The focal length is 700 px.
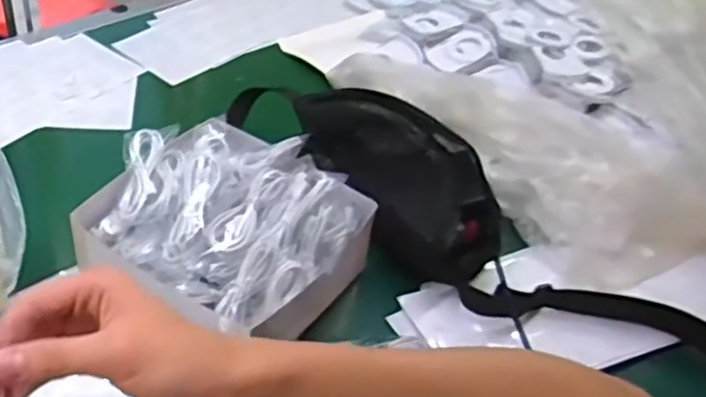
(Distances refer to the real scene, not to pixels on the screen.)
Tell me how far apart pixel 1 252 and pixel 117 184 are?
0.118 m

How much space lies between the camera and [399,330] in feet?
2.195

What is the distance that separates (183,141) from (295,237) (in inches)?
5.99

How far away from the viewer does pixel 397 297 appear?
69.6 centimetres

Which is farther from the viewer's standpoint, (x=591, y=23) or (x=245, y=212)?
(x=591, y=23)

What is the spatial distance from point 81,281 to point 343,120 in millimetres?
487

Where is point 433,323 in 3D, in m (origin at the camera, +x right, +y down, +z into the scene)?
(0.074, 0.121, 0.682)

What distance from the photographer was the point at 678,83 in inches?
36.90

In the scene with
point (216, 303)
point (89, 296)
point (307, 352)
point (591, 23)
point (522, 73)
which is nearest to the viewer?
point (89, 296)

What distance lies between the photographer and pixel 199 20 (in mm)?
1083

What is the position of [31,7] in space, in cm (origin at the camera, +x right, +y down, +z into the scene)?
(-45.7, -27.2, 95.6)

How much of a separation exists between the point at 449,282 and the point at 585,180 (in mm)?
192

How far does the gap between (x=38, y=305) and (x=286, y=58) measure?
2.414ft

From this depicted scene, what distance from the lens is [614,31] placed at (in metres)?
1.012

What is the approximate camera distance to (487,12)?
1036mm

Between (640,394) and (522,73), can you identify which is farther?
(522,73)

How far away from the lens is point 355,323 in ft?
2.237

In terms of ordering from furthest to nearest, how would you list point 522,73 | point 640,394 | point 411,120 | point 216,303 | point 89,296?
point 522,73
point 411,120
point 216,303
point 640,394
point 89,296

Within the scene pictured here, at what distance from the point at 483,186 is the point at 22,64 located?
1.954 ft

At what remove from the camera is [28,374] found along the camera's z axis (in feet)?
0.974

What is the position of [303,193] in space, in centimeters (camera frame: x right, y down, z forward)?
(-4.4, -0.3, 60.4)

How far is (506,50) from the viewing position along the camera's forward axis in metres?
0.967

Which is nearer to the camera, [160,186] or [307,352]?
[307,352]
